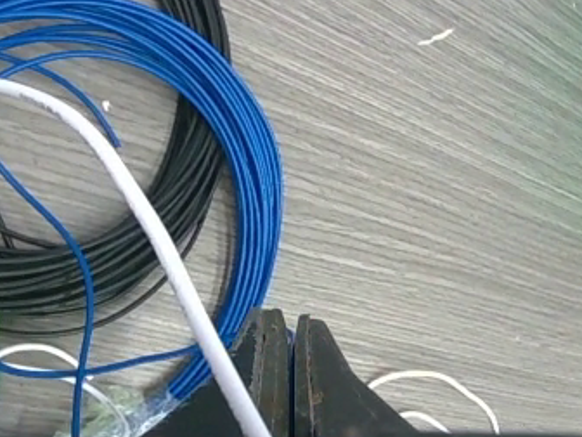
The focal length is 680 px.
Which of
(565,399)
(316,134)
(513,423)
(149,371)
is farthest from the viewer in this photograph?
(565,399)

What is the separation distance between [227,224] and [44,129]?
0.068 metres

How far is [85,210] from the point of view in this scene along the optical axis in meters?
0.214

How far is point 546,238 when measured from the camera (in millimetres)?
340

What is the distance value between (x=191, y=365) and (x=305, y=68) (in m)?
0.121

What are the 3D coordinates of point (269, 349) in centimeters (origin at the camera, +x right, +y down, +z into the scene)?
(-0.4, 2.2, 11.5)

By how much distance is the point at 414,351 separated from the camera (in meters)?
0.285

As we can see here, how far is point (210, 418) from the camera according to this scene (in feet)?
0.281

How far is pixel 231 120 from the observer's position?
22.8 cm

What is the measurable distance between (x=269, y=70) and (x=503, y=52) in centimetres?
13.7

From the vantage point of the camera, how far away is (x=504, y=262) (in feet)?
1.054

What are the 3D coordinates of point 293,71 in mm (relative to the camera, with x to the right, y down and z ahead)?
(1, -56, 263)

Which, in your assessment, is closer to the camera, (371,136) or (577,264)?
(371,136)

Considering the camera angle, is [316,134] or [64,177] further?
[316,134]

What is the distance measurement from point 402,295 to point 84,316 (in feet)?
0.438

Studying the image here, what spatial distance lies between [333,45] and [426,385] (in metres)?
0.147

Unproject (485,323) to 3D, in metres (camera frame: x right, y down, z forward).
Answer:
(0.090, 0.049, 0.311)

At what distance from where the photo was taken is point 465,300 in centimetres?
30.4

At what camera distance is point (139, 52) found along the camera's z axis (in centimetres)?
21.2

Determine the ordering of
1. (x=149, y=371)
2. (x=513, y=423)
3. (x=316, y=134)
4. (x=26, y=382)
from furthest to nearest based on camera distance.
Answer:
(x=513, y=423) > (x=316, y=134) > (x=149, y=371) > (x=26, y=382)

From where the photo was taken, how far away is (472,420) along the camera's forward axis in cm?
30.1

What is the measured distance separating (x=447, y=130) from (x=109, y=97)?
15.5 centimetres

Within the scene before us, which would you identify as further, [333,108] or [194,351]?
[333,108]
